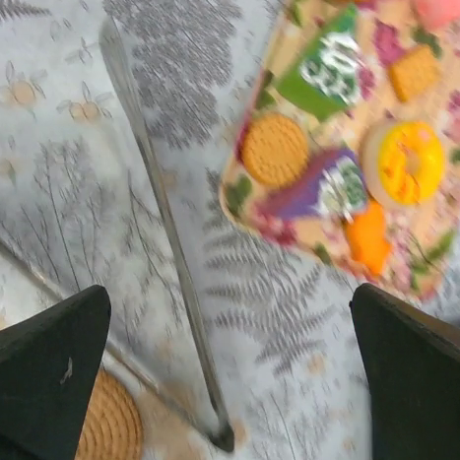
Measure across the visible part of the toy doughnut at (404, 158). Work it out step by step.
Physical span ≈ 6.0 cm
Opposite edges: (396, 122), (411, 204)
Span in the image = √((411 − 396)² + (204 − 122)²) = 83 px
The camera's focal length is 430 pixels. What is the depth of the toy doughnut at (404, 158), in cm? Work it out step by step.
Depth = focal length × physical span / span in the image = 430 × 6.0 / 83 = 31.1 cm
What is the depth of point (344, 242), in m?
0.327
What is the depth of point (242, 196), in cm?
29.1
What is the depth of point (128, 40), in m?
0.259
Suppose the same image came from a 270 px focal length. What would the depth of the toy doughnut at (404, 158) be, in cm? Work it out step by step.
Depth = focal length × physical span / span in the image = 270 × 6.0 / 83 = 19.5 cm
